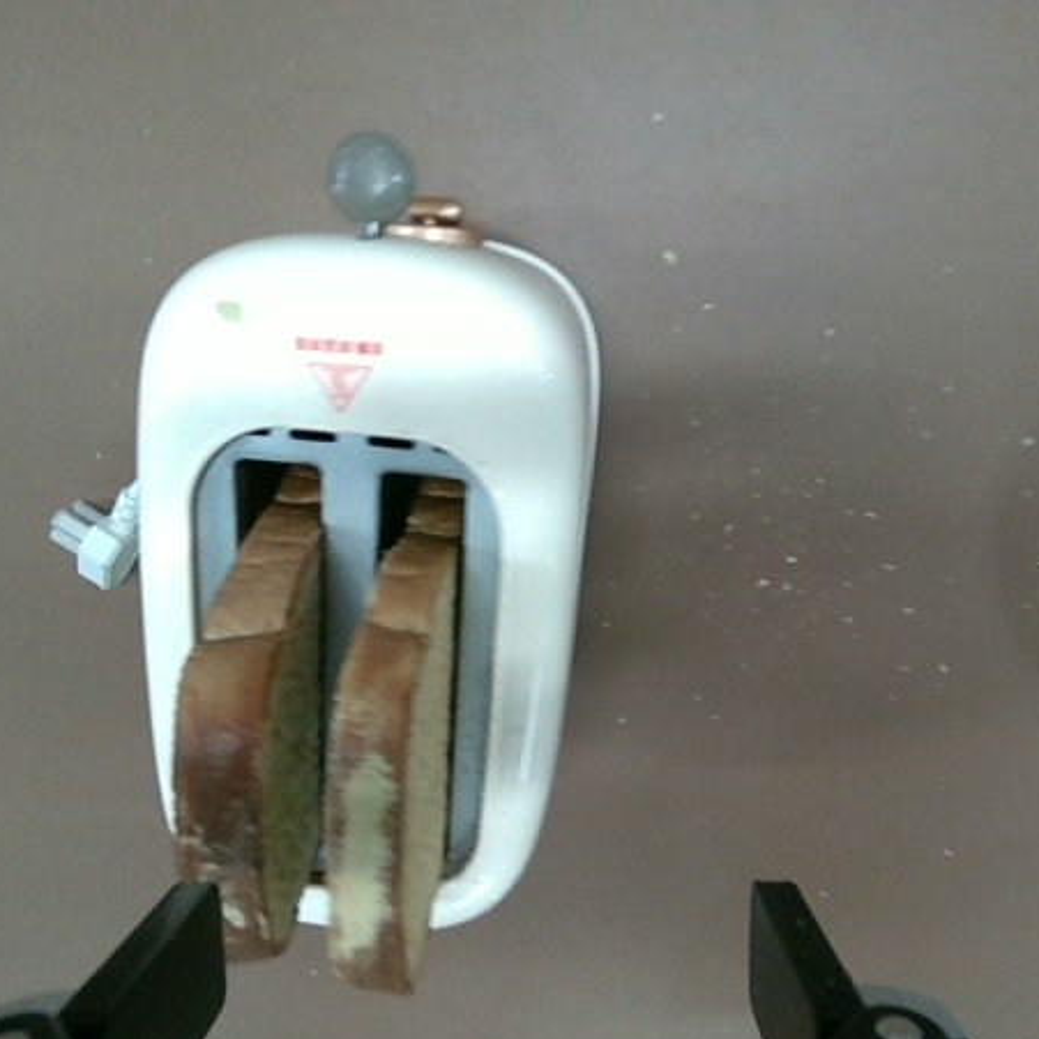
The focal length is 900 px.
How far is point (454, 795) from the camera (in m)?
0.286
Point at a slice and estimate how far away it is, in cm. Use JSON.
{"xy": [249, 708], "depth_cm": 20.0}
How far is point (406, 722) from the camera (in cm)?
19.8
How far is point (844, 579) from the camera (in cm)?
42.3
